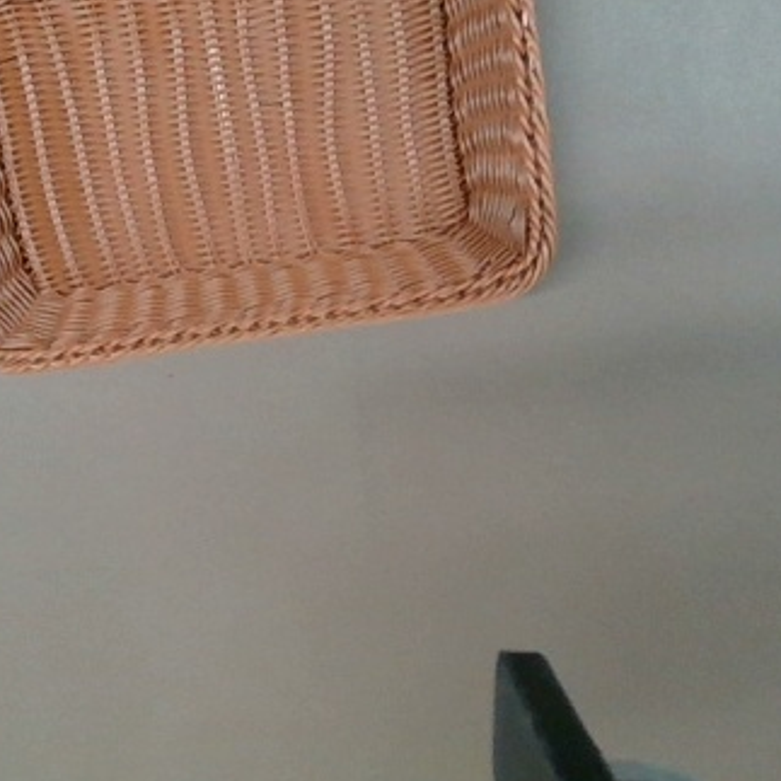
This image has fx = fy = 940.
Left or right of the claw is the reddish-brown wicker basket at (216, 107)? Answer: left
How far in the gripper's pointing direction does the reddish-brown wicker basket at (216, 107) lie beyond the fingertips? Answer in centimeters. Answer: 40.9 cm
